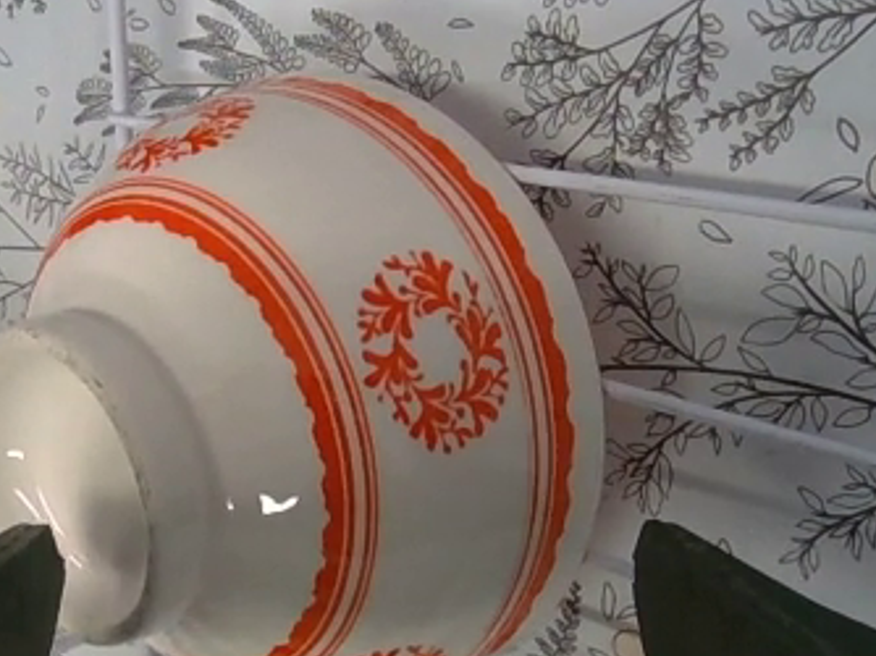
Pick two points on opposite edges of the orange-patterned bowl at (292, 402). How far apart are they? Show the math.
Actual span ≈ 9.0 cm
Edge pixels: (33, 298), (600, 480)
Span in the image = √((600 − 33)² + (480 − 298)²) = 595 px
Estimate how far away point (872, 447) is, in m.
0.156
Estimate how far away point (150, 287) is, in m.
0.139
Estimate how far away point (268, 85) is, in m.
0.161
